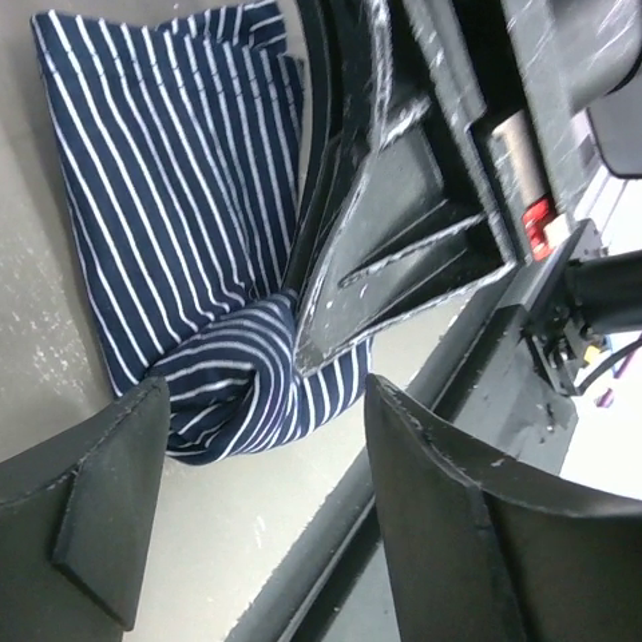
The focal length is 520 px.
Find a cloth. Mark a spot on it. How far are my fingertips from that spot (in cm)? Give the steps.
Where the fingertips would meet: pixel (264, 389), depth ~ 14.9 cm
Cloth: pixel (262, 408), depth ~ 17.0 cm
Ahead = object depth - fingertip depth = 17.0 - 14.9 = 2.1 cm
Right of the fingertips ~ 0.0 cm
Down from the fingertips ~ 0.9 cm
Total distance = sqrt(ahead**2 + right**2 + down**2) = sqrt(2.1**2 + 0.0**2 + 0.9**2) = 2.3 cm
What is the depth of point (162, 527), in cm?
18.0
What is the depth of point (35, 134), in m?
0.17
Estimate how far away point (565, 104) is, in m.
0.14
